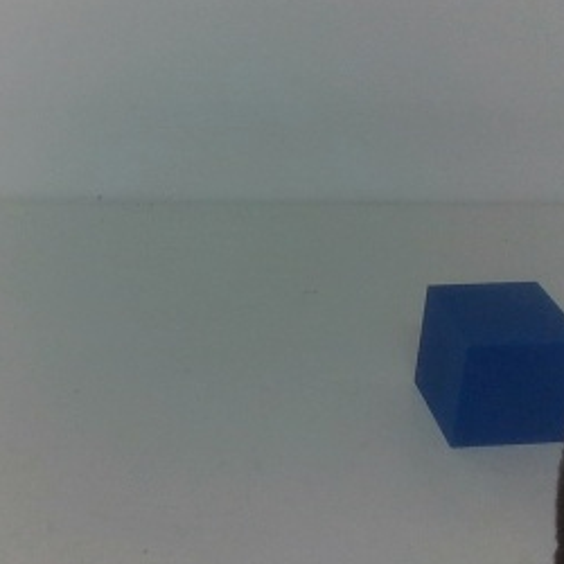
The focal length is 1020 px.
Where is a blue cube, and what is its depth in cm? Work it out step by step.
Position in the image: (499, 348)
Opposite edges: (500, 283), (500, 443)
Apparent size = 443 − 283 = 160 px
Physical size ≈ 6.8 cm
Distance from the camera = focal length × physical size ÷ apparent size = 1020 × 6.8 ÷ 160 = 43.4 cm
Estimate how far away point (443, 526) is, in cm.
39.0
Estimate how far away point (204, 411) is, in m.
0.450
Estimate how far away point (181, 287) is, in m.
0.547
